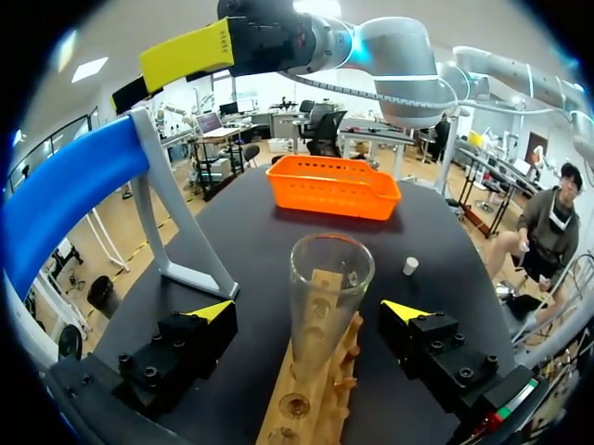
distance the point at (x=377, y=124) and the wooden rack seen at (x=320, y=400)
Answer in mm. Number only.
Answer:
2526
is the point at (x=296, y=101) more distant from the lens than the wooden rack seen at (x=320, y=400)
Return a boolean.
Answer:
True
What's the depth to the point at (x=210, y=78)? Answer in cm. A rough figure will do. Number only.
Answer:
423
